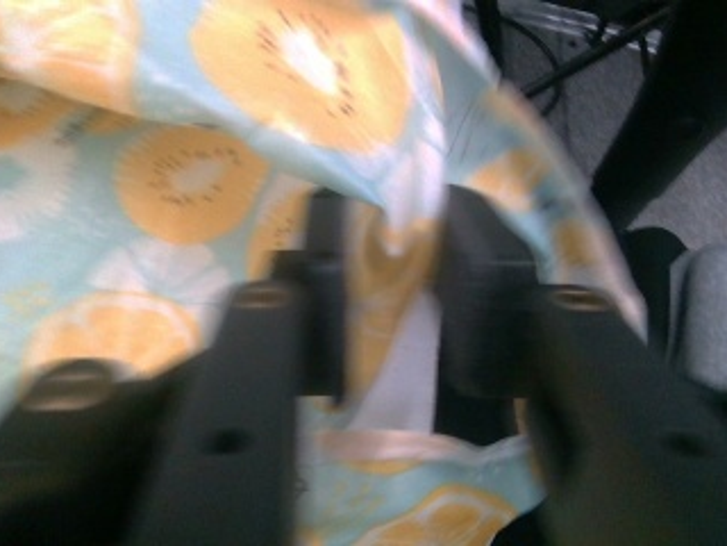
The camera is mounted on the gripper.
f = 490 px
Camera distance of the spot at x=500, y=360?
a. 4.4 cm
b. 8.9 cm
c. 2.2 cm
b
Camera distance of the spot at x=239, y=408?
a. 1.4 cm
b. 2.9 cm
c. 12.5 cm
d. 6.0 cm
d
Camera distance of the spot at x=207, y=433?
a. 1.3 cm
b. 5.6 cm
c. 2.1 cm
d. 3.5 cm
b
